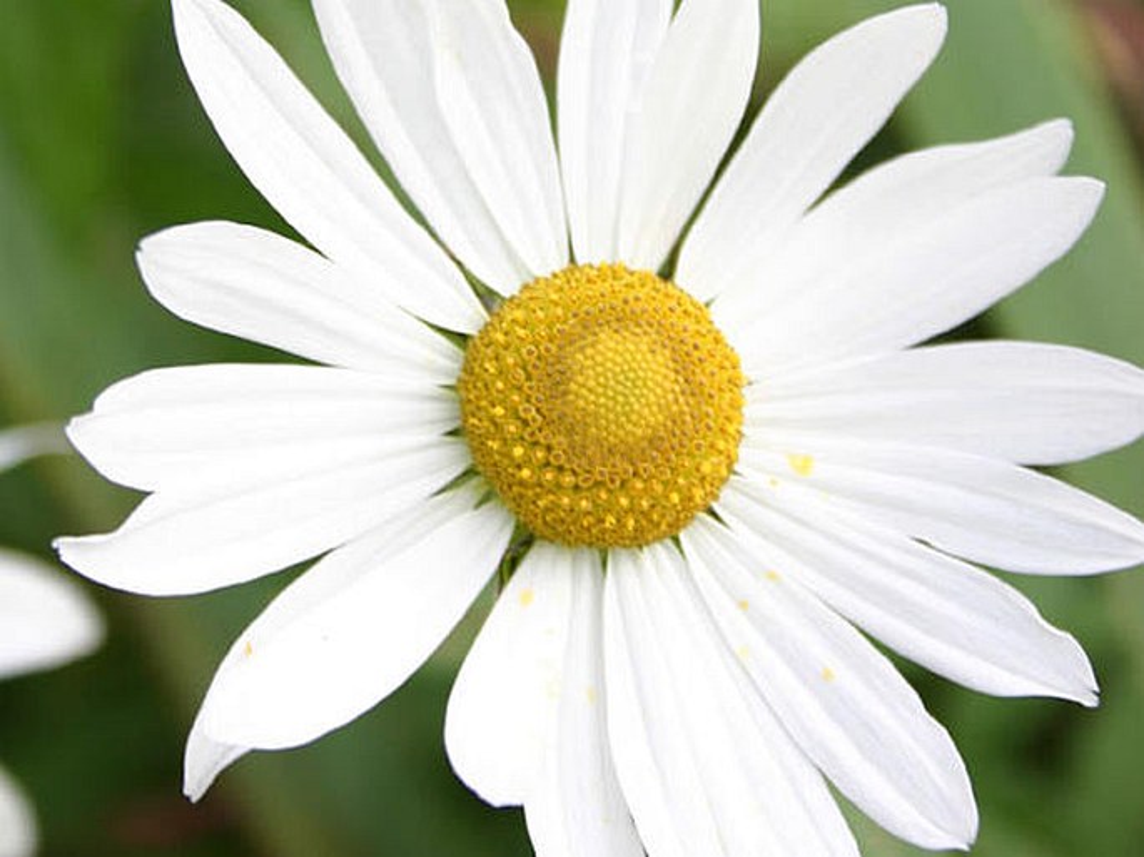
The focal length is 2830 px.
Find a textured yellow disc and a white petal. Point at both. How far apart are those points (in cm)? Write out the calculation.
Textured yellow disc: at (603, 406), depth ~ 18.4 cm
White petal: at (259, 518), depth ~ 17.7 cm
Difference in the image plane ~ 2.3 cm
Depth difference = 18.4 - 17.7 = 0.7 cm
Straight-line distance = sqrt(difference in the image plane**2 + depth difference**2) = sqrt(2.3**2 + 0.7**2) = 2.4 cm
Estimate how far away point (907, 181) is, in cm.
18.8
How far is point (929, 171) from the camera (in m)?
0.187
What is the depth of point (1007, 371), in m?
0.186
